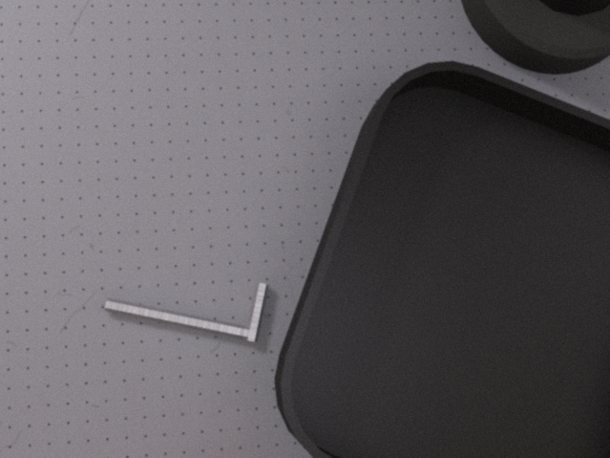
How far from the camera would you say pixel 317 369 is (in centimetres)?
43.1

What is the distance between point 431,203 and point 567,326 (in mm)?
102

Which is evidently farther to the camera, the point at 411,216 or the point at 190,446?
the point at 411,216

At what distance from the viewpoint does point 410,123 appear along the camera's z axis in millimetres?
455

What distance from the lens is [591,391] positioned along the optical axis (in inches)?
17.68

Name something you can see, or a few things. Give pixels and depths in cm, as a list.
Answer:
- hex key [196, 320]: 42.2 cm

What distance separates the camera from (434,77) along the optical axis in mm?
442

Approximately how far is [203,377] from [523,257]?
188 mm

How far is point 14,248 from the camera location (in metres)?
0.421

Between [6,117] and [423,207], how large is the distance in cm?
23.1

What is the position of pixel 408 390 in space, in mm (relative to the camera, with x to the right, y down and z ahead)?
(55, 87, 436)

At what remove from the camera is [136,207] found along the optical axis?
432 mm

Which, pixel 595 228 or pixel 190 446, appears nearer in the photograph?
pixel 190 446

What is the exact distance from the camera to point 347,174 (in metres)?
0.430

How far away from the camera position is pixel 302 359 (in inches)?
16.94

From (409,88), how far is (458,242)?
90 mm

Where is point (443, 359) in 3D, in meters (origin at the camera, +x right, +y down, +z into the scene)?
(0.075, 0.070, 0.440)
